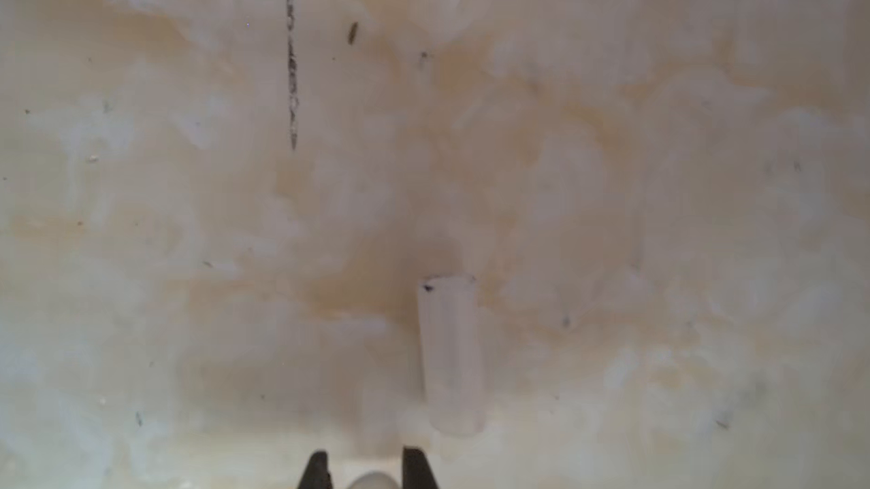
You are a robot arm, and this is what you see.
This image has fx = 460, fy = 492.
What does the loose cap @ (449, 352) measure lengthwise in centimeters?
4.3
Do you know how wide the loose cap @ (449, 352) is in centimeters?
1.7
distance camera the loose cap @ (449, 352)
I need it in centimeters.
12.7
